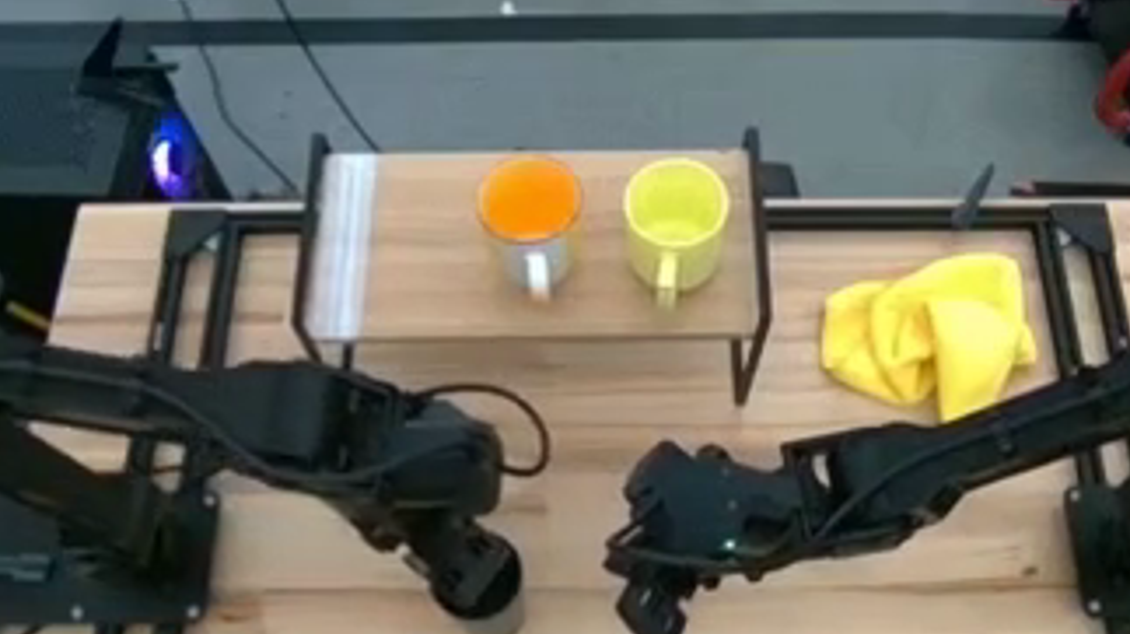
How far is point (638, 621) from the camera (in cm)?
78.7
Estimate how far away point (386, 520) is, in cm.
79.1
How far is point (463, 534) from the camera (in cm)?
81.6
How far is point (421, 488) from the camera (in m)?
0.725
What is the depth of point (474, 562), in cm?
80.5
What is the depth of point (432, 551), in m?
0.833
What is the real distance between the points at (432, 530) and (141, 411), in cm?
23.9
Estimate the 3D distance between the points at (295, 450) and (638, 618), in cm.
26.7
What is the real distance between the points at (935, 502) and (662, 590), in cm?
20.4
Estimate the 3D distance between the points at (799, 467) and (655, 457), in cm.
11.4
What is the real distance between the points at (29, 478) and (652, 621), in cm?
45.8
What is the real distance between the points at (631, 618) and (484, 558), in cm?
11.4
